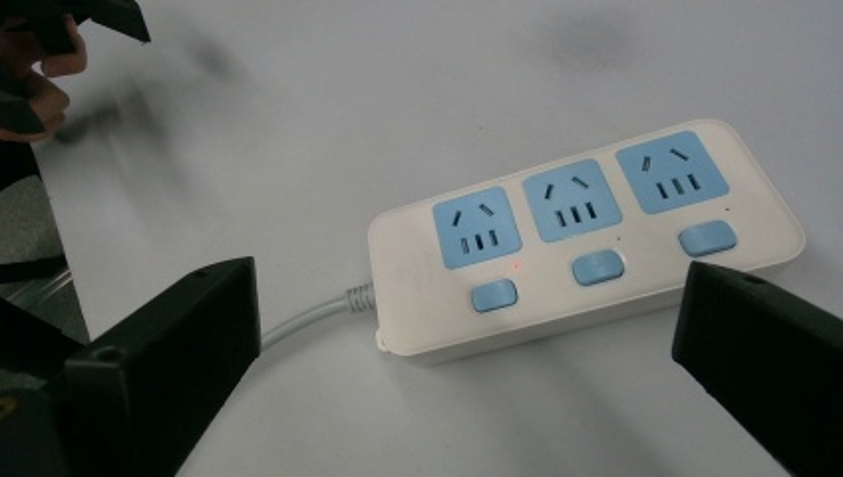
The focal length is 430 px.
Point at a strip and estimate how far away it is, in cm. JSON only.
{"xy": [585, 239], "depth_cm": 17.7}
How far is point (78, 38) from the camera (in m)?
0.30
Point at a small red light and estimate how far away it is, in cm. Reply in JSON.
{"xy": [517, 265], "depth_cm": 17.9}
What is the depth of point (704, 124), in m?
0.19
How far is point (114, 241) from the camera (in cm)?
29.2
